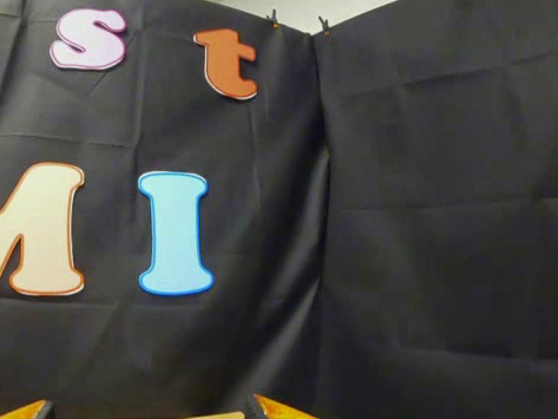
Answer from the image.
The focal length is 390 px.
From where the picture was taken, the spot at pixel [335, 146] is about 1176 millimeters away.
The camera's distance to the spot at pixel [166, 367] comes out to 726 millimeters.
In camera coordinates, the spot at pixel [40, 1] has a depth of 666 millimeters.
The camera's distance to the spot at pixel [279, 31] comes out to 1201 millimeters.
The image puts the spot at pixel [136, 417] at a depth of 667 millimeters.
The camera's distance to the spot at pixel [242, 74] comes out to 1027 millimeters.
From the lens, the spot at pixel [86, 48] is about 730 millimeters away.
